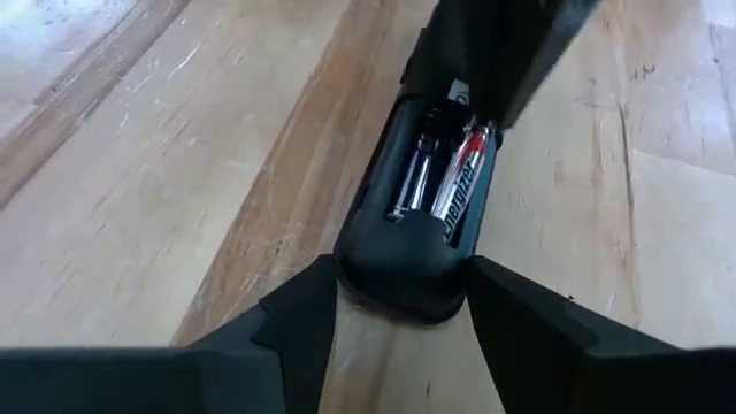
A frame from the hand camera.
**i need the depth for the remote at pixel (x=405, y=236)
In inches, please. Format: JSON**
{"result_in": 4.1}

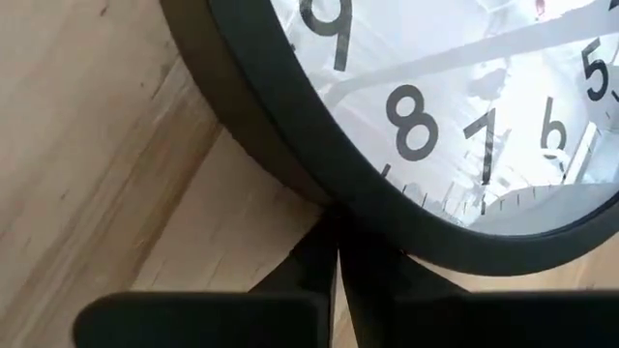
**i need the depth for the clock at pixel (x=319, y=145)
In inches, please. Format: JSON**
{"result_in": 3.0}

